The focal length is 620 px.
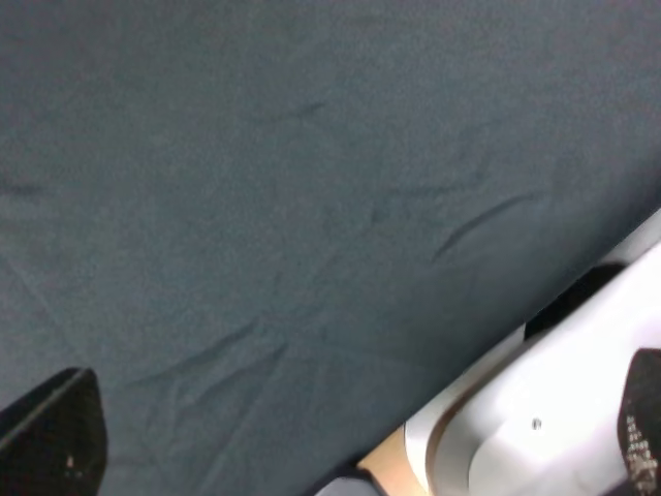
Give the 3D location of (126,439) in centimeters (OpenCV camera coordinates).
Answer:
(-11.1, 10.0, 33.5)

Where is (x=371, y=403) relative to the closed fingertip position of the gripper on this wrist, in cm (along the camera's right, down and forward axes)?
(1.6, 5.2, 21.7)

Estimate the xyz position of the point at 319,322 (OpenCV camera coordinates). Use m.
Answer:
(-0.009, 0.038, 0.339)

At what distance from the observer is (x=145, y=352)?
0.338 m

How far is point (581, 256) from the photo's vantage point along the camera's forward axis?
0.352m

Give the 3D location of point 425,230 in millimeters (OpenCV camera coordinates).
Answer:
(49, -11, 343)

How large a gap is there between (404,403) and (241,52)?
8.39 inches

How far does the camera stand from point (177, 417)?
335 millimetres

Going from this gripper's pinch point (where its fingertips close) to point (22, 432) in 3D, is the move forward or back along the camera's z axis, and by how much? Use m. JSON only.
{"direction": "back", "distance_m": 0.024}

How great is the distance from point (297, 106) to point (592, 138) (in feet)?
0.539

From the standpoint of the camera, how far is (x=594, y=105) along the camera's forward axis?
0.353 m

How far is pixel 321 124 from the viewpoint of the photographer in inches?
13.59

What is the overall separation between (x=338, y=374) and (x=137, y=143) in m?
0.167

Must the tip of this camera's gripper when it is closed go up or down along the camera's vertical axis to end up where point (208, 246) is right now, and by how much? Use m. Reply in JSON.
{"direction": "up", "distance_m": 0.033}

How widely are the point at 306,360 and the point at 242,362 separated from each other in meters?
0.034

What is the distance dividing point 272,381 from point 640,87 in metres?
0.262

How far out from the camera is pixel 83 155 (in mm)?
344

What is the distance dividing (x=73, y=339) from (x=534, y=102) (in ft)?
0.927

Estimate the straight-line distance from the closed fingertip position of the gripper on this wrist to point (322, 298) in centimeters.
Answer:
21.6

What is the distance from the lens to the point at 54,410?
0.350 ft

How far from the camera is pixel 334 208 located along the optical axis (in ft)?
1.121

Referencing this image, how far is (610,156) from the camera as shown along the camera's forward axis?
352mm
